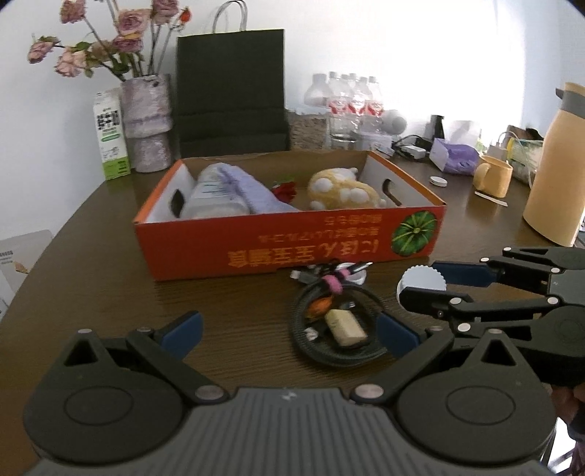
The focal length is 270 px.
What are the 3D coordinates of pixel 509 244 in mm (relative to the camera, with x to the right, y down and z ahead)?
(356, 0, 338)

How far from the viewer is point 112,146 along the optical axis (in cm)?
55.1

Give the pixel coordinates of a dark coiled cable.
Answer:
(301, 337)

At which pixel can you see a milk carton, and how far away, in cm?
(111, 139), 54.2 cm

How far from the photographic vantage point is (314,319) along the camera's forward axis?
227 mm

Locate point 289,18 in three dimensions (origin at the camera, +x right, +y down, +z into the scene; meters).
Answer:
(-0.001, -0.613, 0.553)

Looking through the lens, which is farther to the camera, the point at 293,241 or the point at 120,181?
the point at 120,181

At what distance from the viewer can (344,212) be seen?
25.3 cm

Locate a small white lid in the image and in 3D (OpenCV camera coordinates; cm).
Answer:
(438, 181), at (33.3, -14.3, 53.6)

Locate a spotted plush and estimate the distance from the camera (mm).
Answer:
[340,190], 360 mm

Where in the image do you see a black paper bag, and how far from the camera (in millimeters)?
(230, 91), 551 millimeters

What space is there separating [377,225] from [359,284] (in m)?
0.065

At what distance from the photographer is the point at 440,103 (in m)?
0.768

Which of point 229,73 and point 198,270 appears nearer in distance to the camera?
point 198,270

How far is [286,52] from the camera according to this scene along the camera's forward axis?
61.0cm

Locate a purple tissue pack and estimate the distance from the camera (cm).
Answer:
(453,157), 60.5 cm

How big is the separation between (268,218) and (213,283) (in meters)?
0.091

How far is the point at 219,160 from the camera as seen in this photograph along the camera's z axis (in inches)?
16.86

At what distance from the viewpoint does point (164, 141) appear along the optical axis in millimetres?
594

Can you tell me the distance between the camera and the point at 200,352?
0.204 m

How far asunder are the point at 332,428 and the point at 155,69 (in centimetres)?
78.8

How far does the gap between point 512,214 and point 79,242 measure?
817 mm

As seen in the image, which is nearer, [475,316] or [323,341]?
[475,316]
